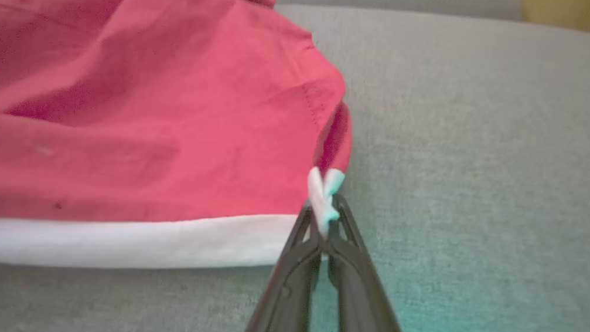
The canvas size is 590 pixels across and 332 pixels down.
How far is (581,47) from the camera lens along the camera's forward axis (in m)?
0.202

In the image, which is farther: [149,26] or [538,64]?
[538,64]

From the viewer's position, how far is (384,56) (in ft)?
0.615

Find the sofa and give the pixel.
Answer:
(502, 151)

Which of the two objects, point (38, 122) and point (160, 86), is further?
point (160, 86)

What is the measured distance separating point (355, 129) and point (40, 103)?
15.3 centimetres

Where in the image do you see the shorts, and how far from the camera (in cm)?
(121, 122), 14.7 cm

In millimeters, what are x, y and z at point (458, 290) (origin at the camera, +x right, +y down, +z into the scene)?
(57, 44, 94)

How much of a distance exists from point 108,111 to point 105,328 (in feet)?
0.338

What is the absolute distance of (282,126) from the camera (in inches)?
5.25

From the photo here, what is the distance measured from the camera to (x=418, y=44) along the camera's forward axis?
0.647 feet

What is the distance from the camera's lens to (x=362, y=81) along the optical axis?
0.550ft

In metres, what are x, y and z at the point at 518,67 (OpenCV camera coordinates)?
(0.148, -0.066, 0.179)

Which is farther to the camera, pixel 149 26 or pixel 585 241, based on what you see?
pixel 149 26

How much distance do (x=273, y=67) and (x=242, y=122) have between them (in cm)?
3.3

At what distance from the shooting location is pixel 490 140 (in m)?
0.137

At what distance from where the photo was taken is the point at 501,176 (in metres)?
0.123

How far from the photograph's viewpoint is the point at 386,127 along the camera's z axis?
14.3 centimetres

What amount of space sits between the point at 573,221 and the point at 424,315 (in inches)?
3.19
